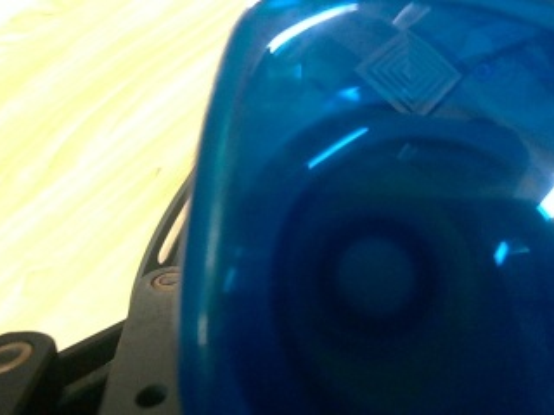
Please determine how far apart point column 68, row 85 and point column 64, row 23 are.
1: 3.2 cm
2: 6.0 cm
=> 2
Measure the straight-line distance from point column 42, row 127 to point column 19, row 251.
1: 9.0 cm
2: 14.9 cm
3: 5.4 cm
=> 1
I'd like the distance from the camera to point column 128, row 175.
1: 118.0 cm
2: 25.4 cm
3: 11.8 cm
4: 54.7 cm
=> 2
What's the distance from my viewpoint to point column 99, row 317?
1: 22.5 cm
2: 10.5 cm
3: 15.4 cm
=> 1
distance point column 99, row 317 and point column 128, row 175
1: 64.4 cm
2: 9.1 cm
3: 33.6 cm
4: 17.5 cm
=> 2
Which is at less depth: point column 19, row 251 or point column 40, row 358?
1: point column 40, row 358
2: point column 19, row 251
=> 1
